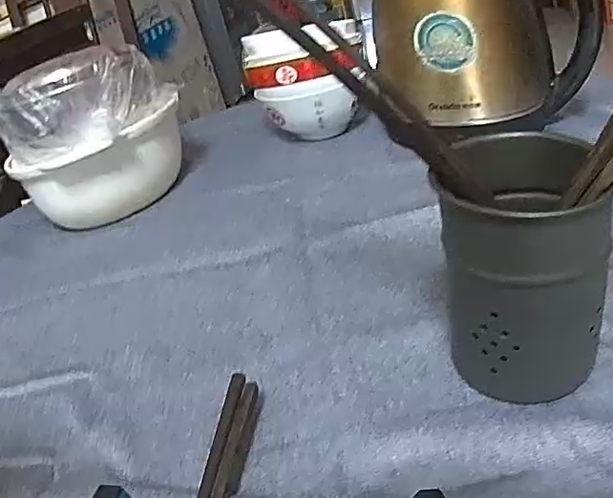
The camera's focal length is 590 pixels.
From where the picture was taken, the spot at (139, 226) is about 0.51m away.
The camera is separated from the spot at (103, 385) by 0.33m.
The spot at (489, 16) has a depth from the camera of 0.44m.
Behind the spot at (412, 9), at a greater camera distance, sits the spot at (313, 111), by 0.10m.
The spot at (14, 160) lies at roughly 0.52m from the camera.
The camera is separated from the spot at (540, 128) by 0.50m.
